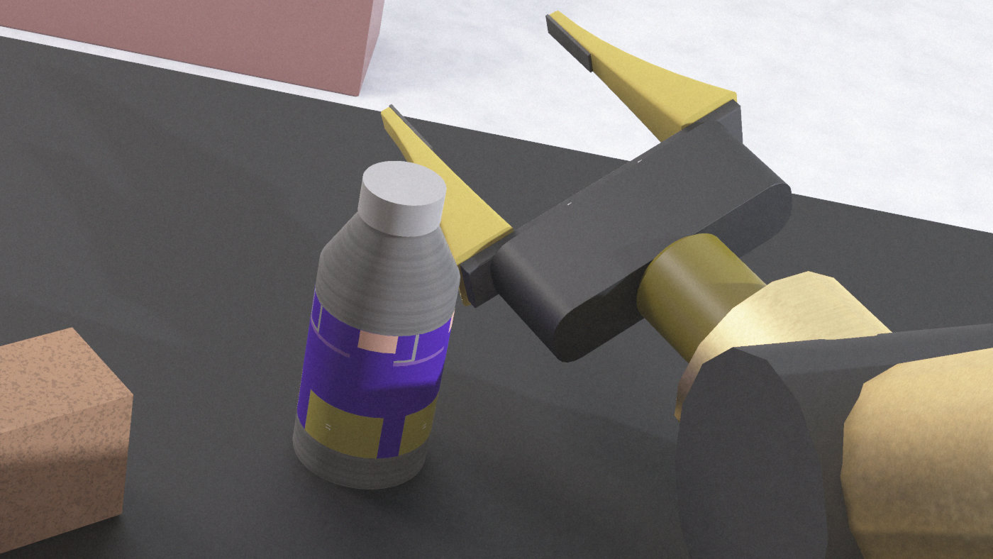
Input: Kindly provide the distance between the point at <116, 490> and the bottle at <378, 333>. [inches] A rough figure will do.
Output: Approximately 4in.
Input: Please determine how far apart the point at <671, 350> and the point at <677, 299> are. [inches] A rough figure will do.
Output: Approximately 5in.
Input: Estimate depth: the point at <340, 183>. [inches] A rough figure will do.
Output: Approximately 38in.
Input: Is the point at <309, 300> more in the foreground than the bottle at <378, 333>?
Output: No.
